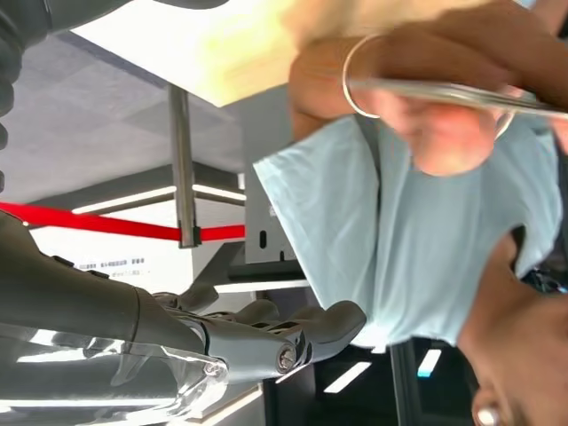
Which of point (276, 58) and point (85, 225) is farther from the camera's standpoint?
point (85, 225)

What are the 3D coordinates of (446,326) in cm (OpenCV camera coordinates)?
(19.8, 13.8, 47.6)

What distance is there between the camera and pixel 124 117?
7.086ft

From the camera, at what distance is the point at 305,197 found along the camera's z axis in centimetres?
39.1

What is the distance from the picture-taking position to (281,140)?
105.5cm

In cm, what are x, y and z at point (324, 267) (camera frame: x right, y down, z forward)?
(4.2, 5.7, 40.4)

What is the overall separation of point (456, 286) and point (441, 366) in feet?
10.113

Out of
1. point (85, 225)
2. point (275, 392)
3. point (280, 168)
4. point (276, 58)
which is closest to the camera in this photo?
point (280, 168)

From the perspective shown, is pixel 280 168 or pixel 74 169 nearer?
pixel 280 168

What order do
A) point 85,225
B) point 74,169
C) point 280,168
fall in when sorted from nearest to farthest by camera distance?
1. point 280,168
2. point 85,225
3. point 74,169

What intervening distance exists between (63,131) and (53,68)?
26.96 inches

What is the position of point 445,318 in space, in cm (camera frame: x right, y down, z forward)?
(19.4, 12.7, 47.3)

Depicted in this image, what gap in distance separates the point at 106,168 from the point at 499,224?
299.8cm

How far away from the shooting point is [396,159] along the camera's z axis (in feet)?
1.347

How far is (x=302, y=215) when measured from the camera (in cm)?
39.4

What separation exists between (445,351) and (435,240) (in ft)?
10.357

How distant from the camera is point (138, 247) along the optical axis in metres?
3.226

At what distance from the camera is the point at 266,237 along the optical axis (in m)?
1.012

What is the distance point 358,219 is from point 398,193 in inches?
2.09

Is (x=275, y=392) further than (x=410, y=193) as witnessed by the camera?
Yes

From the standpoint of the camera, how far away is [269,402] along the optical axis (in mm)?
3585

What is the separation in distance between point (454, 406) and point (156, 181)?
2923mm

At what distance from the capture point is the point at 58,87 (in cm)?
178.8
